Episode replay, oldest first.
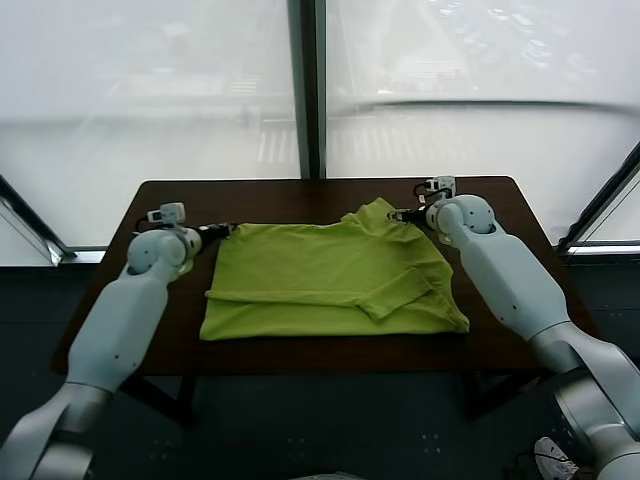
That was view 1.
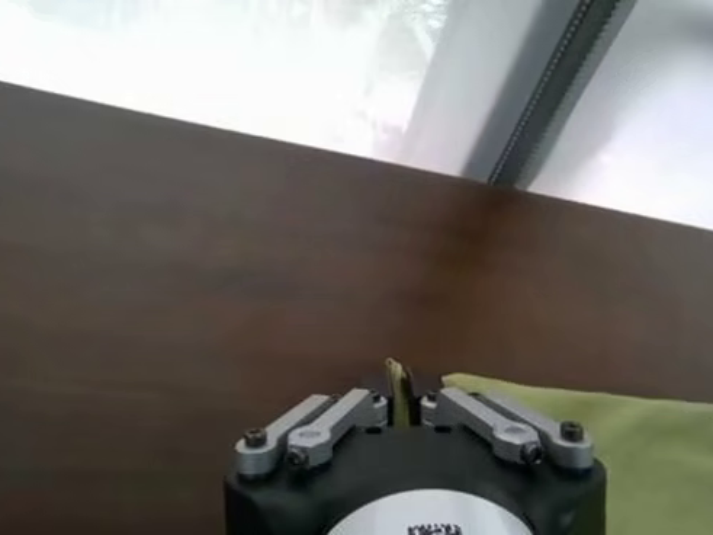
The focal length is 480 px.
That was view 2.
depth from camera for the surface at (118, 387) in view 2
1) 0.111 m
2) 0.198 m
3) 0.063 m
2

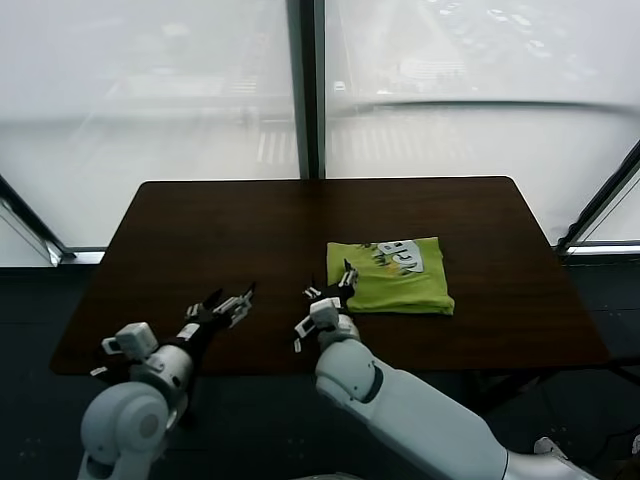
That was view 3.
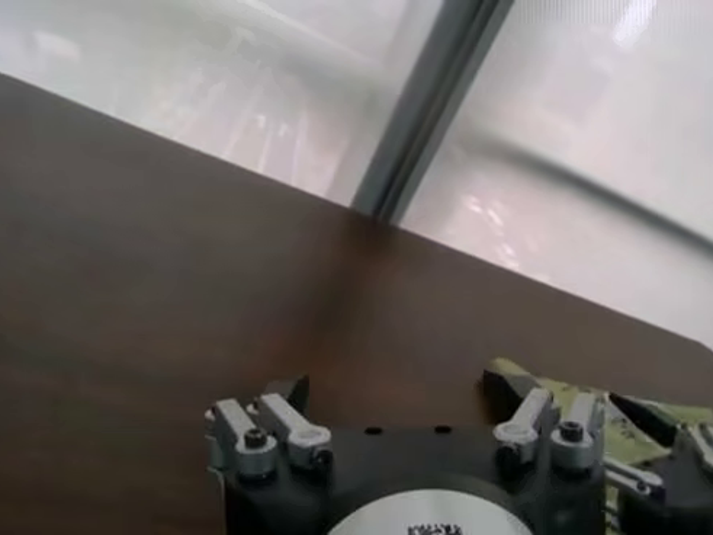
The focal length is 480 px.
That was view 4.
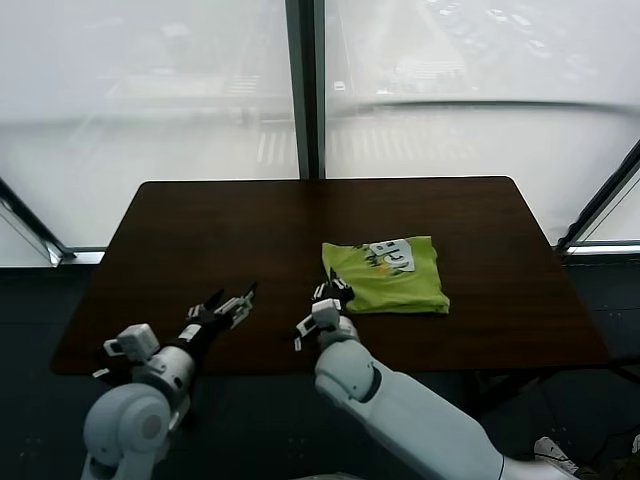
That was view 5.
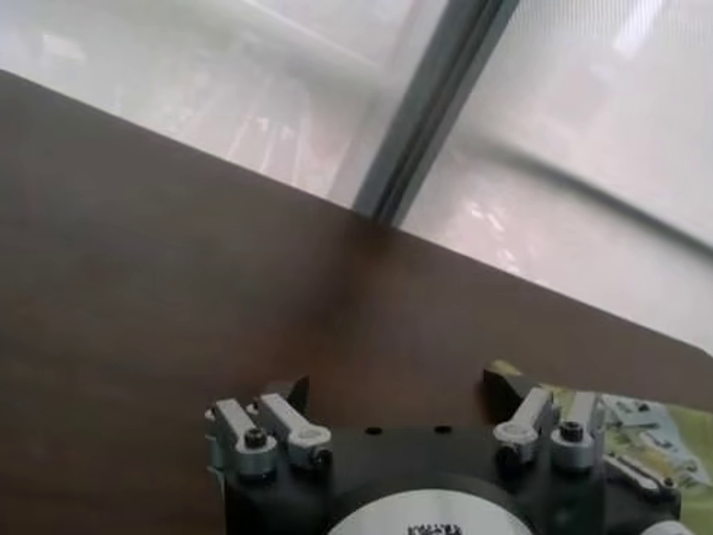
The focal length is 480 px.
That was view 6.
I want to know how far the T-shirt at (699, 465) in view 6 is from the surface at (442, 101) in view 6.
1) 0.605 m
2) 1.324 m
1

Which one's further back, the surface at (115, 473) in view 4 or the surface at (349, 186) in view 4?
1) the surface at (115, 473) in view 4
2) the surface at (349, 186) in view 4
2

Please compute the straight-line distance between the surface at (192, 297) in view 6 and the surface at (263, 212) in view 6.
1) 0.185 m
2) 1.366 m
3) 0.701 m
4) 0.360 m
1

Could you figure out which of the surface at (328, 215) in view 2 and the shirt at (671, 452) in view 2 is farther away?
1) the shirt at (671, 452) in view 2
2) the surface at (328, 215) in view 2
2

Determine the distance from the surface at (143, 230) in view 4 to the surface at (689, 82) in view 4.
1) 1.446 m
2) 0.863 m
2

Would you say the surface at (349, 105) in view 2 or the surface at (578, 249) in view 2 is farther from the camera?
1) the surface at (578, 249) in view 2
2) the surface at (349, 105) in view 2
2

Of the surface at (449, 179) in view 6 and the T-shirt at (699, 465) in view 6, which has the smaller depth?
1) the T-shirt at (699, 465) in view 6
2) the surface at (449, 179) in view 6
1

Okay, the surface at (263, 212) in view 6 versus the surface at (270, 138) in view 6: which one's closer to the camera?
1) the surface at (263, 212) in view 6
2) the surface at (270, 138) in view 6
1

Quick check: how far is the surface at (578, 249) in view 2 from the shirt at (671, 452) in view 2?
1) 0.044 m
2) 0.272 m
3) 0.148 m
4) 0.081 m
3

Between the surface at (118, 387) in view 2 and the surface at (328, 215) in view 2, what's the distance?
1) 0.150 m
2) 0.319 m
1

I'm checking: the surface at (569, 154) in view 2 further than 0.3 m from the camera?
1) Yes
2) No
1

